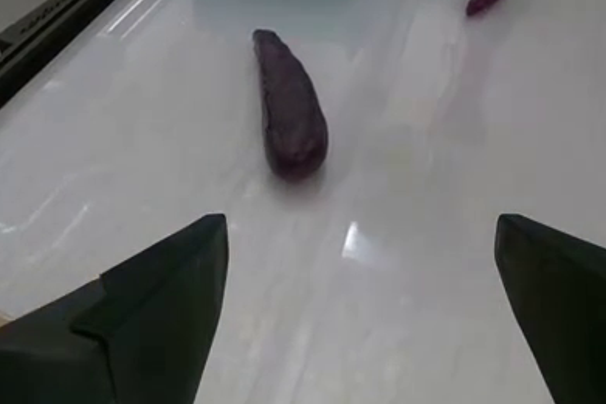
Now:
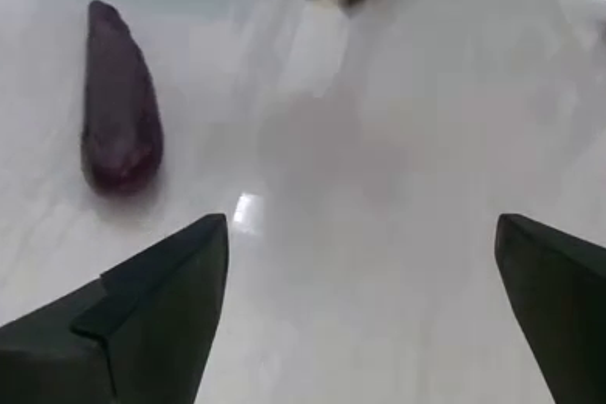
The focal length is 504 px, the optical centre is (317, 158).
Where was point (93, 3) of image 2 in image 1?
[257, 32]
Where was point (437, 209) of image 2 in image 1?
[573, 190]
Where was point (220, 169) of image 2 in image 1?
[372, 159]
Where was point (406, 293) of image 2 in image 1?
hidden
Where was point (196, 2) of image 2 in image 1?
[335, 26]
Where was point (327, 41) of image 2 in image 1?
[454, 50]
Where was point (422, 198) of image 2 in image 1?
[557, 181]
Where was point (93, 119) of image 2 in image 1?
[272, 118]
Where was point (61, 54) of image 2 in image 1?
[233, 74]
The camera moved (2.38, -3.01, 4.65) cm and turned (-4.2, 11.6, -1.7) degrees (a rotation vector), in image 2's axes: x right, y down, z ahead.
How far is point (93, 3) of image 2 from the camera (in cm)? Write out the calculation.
Match in image 1: (257, 32)
Lens distortion: small
Without the rotation = (257, 32) rotated by (4.2, -11.6, 1.7) degrees = (152, -18)
Disparity in x = 152 - 93 = 59 px
Pixels from centre = 152 - 317 = -165 px
Depth = (focal length * move right - pixels from centre * move ahead) / disparity = (504 * 2.38 - (-165) * 4.65) / 59 = (1199.52 - (-767.25)) / 59 = 1966.77 / 59 = 33.3 cm
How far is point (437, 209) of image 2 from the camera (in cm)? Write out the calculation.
Match in image 1: (573, 190)
Lens distortion: small
Without the rotation = (573, 190) rotated by (4.2, -11.6, 1.7) degrees = (454, 157)
Disparity in y = 157 - 209 = -52 px
Pixels from centre = 157 - 158 = -1 px
Depth = (focal length * move down - pixels from centre * move ahead) / disparity = (504 * (-3.01) - (-1) * 4.65) / (-52) = (-1517.04 - (-4.65)) / (-52) = -1512.39 / (-52) = 29.1 cm
